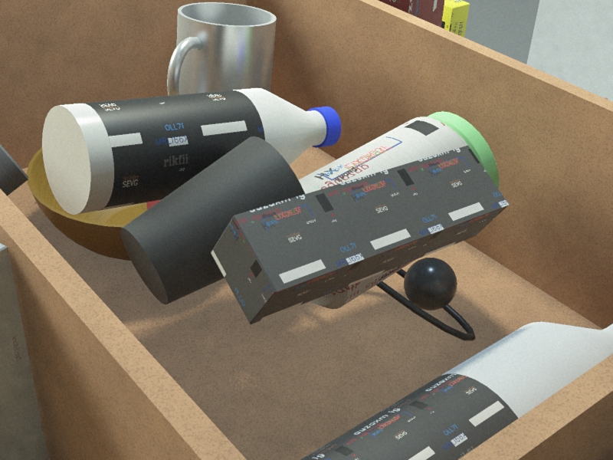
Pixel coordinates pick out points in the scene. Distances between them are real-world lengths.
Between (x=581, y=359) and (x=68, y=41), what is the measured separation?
530mm

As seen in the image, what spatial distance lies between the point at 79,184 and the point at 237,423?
18.3cm

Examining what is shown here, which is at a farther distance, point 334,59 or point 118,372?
point 334,59

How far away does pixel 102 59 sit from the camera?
2.609ft

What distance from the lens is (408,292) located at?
2.040 feet

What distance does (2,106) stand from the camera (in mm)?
754

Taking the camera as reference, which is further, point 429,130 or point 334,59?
point 334,59

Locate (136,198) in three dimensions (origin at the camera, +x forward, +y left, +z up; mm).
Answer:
(522, 106, 20)

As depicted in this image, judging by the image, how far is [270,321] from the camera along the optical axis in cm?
63.0

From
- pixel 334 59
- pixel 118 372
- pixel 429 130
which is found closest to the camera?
pixel 118 372

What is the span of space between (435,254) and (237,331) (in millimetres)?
193

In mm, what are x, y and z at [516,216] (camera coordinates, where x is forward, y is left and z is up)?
(672, -169, 11)

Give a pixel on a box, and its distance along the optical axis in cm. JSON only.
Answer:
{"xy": [353, 231], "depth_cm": 45.5}

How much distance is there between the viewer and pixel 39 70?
29.92 inches

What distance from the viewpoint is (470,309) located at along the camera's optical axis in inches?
25.71

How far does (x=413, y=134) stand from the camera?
1.895ft

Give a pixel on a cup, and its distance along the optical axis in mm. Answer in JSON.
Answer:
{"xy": [201, 218], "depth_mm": 480}

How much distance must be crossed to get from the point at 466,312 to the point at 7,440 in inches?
13.57

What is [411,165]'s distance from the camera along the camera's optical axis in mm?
500
